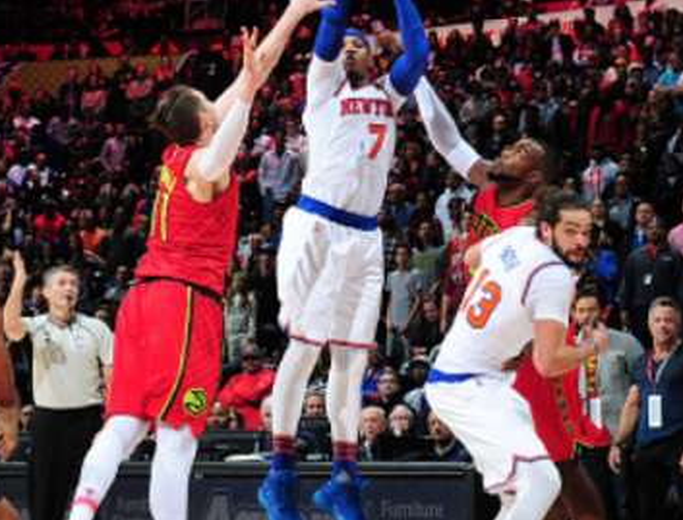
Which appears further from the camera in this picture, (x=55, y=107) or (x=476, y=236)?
(x=55, y=107)

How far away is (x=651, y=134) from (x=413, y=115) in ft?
13.5

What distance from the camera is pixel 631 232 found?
15.2 m

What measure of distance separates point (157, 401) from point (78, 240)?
40.5 ft

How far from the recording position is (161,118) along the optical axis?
7.58 m

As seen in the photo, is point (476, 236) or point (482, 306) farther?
point (476, 236)

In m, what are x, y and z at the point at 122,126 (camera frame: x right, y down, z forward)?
(-3.34, -2.04, 23.61)

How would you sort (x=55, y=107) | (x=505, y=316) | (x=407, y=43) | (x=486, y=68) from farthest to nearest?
1. (x=55, y=107)
2. (x=486, y=68)
3. (x=407, y=43)
4. (x=505, y=316)

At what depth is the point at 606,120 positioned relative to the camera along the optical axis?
16859 mm

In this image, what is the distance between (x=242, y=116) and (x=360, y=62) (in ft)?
5.00

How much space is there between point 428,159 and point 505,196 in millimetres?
10424

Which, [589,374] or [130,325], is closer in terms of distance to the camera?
[130,325]

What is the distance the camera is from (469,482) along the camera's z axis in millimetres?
11183

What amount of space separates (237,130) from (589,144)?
10.5 metres

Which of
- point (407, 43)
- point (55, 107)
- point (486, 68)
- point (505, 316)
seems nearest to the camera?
point (505, 316)

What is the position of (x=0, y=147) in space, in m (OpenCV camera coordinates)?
(-5.40, -1.78, 24.61)

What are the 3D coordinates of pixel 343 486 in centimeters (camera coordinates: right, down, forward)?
(1, 122, 830)

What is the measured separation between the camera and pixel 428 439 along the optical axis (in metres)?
12.9

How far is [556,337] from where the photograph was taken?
6.90m

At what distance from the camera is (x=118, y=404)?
732 cm

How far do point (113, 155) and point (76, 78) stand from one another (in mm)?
4079

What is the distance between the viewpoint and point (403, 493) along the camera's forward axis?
463 inches

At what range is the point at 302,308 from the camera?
8.22m
